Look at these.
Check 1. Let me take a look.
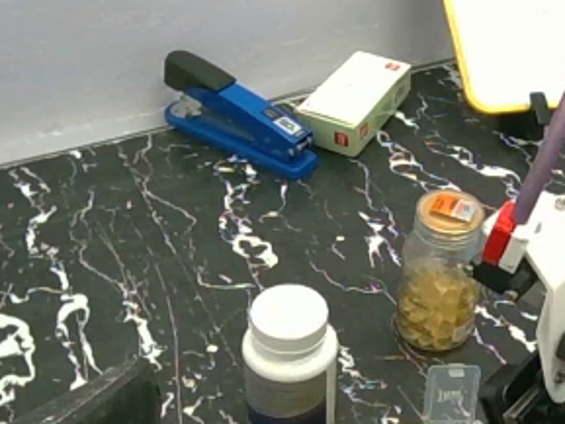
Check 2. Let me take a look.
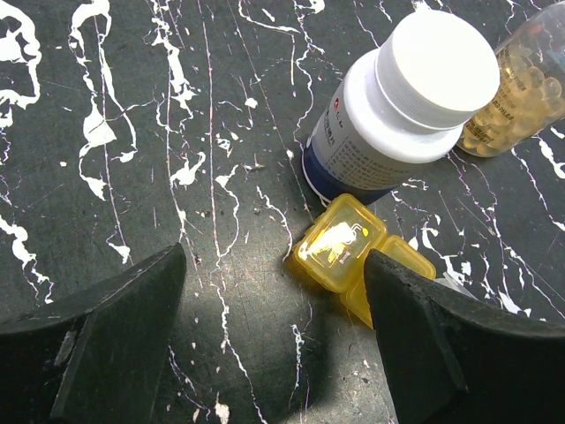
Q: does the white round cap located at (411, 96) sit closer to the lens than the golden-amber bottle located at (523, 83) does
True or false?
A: true
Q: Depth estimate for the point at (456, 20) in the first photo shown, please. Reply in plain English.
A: The distance between the camera and the point at (456, 20) in the first photo shown comes out to 67.8 centimetres.
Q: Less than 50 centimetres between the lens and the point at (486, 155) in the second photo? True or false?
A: true
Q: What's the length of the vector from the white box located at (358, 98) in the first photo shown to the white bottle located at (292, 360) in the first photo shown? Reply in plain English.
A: A string stretched from the white box located at (358, 98) in the first photo shown to the white bottle located at (292, 360) in the first photo shown would measure 32.6 centimetres.
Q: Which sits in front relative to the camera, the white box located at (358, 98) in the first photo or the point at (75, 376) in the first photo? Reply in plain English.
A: Of the white box located at (358, 98) in the first photo and the point at (75, 376) in the first photo, the lower depth value goes to the point at (75, 376) in the first photo.
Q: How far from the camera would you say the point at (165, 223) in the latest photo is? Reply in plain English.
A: From the look of it, the point at (165, 223) in the latest photo is 16.3 centimetres from the camera.
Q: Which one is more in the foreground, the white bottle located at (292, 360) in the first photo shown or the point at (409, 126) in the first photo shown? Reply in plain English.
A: Between the white bottle located at (292, 360) in the first photo shown and the point at (409, 126) in the first photo shown, the one that comes first in depth is the white bottle located at (292, 360) in the first photo shown.
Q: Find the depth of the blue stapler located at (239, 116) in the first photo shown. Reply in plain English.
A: The picture puts the blue stapler located at (239, 116) in the first photo shown at a depth of 63.4 centimetres.
